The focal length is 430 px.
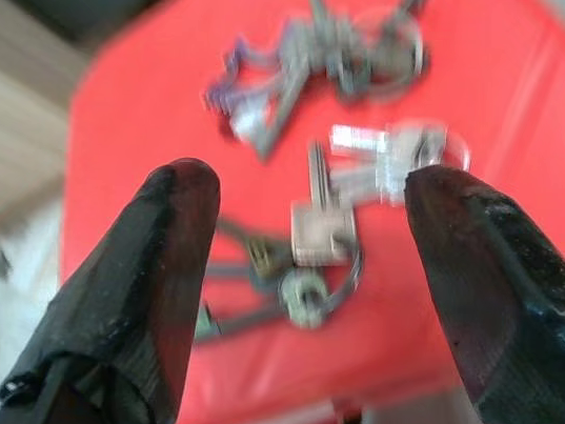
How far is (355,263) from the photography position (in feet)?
0.428

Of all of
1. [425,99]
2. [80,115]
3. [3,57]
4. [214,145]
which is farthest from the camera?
[3,57]

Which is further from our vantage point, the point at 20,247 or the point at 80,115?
the point at 20,247

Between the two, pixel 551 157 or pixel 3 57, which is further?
pixel 3 57

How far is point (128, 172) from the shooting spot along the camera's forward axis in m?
0.226

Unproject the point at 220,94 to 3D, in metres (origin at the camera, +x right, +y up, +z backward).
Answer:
(-0.030, 0.056, -0.203)

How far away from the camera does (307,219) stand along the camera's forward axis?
0.465 feet

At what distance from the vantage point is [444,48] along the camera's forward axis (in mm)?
153

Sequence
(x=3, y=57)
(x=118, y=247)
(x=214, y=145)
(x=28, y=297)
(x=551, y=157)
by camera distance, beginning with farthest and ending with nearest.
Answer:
(x=28, y=297) > (x=3, y=57) > (x=214, y=145) > (x=551, y=157) > (x=118, y=247)

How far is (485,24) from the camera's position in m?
0.148

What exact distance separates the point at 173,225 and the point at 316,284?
7.1cm

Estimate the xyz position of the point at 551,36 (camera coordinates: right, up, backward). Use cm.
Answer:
(9.0, 5.9, -13.6)

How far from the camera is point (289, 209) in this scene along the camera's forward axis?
0.157 meters

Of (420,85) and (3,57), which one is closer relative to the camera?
(420,85)

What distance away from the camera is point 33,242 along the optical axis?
110.7 centimetres

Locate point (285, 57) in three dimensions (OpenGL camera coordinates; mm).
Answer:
(1, 67, -182)

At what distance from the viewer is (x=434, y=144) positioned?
134 millimetres

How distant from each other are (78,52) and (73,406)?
932 millimetres

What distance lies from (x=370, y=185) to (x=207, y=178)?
0.065 meters

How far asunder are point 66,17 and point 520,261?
92.4cm

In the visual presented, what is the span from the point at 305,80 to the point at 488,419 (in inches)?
5.43

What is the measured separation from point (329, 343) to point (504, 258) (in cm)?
7.4

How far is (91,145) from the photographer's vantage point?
258 millimetres
